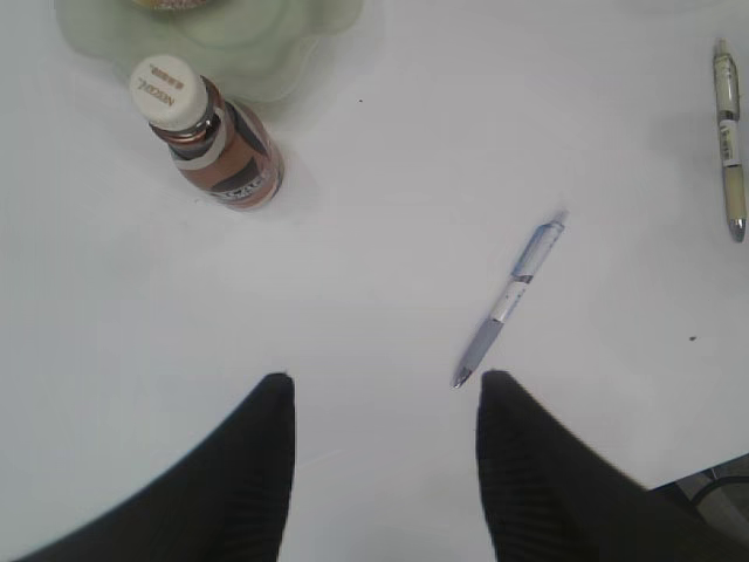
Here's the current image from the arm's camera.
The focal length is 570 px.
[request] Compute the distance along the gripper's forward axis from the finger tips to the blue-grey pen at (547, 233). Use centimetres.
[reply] about 29.1 centimetres
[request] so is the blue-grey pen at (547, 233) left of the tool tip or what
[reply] no
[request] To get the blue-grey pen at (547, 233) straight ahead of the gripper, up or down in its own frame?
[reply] down
